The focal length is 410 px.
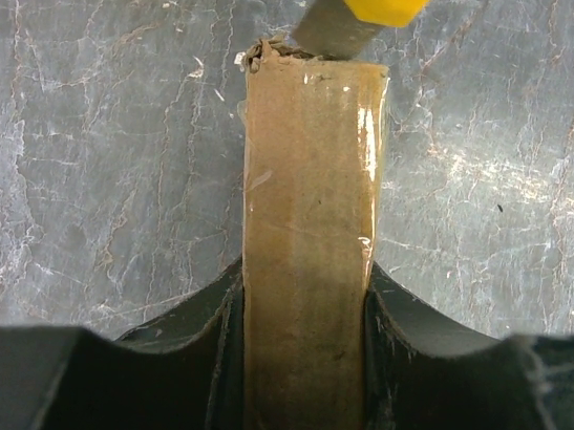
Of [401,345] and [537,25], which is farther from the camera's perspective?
[537,25]

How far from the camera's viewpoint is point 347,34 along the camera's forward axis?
0.091 meters

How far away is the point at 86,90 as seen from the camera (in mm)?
236

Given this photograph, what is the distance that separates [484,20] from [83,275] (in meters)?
0.266

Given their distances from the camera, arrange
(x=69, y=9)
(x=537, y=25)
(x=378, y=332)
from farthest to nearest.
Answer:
(x=69, y=9), (x=537, y=25), (x=378, y=332)

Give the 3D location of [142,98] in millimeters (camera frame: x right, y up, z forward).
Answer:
(-81, 66, 233)

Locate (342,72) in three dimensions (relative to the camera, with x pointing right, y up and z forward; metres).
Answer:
(0.013, 0.034, 0.097)

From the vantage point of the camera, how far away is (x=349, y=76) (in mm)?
97

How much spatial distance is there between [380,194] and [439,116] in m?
0.053

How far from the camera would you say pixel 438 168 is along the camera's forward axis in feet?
0.724

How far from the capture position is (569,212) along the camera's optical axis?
21.5 cm

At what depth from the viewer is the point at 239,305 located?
0.336 feet

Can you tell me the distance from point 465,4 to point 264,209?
0.628 feet

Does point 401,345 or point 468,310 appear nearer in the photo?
point 401,345

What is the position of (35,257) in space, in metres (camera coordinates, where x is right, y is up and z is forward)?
(-0.144, -0.024, 0.244)

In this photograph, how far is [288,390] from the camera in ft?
0.334

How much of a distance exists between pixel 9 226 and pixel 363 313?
22.8 centimetres

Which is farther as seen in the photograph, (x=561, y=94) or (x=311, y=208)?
(x=561, y=94)

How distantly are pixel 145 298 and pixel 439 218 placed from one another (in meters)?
0.171

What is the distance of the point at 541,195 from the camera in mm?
216

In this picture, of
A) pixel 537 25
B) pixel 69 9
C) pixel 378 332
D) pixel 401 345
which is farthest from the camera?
pixel 69 9

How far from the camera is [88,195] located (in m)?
0.239
